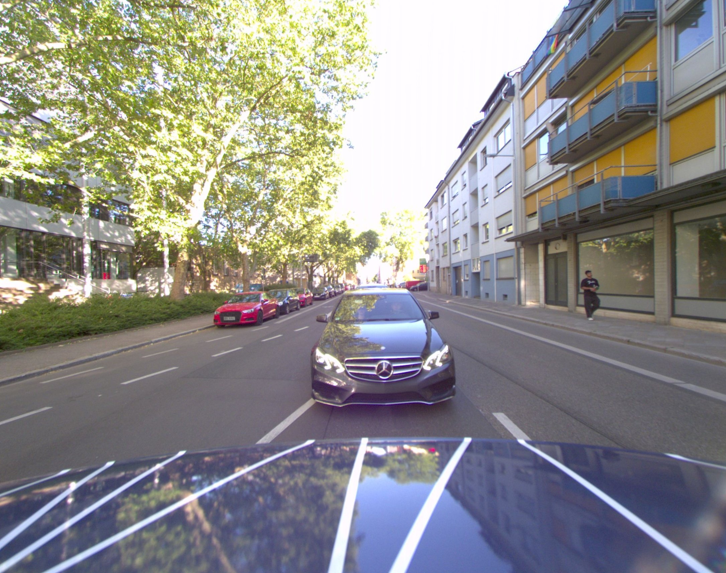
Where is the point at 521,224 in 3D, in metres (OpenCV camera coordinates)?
(8.96, -3.48, 17.07)

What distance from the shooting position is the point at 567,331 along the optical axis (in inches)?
385

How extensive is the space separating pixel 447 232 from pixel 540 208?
61.0 feet

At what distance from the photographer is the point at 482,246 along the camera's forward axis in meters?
23.2

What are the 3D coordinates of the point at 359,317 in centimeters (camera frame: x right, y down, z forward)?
(-6, 58, 561)

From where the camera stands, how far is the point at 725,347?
6695mm

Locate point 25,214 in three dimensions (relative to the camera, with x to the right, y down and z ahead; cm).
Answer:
(-2116, -450, 1925)

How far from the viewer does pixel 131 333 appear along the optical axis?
11.1 metres

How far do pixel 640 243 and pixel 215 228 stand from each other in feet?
138

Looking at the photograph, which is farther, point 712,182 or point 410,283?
point 410,283

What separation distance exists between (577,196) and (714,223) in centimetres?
349

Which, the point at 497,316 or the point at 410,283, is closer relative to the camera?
the point at 497,316

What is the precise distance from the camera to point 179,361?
23.8ft

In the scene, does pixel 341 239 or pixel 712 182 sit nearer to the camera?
pixel 712 182

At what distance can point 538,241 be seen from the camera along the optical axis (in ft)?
50.8

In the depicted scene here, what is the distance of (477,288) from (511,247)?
812 cm

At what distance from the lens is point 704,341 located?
7329mm

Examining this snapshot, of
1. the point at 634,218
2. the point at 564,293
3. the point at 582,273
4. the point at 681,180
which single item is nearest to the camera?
the point at 681,180

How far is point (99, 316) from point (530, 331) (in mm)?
14871

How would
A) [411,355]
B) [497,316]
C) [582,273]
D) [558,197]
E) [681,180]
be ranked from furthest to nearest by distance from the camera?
[497,316], [582,273], [558,197], [681,180], [411,355]

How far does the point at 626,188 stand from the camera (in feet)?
29.4

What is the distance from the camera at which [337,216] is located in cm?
3184

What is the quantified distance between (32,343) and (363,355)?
31.9 ft
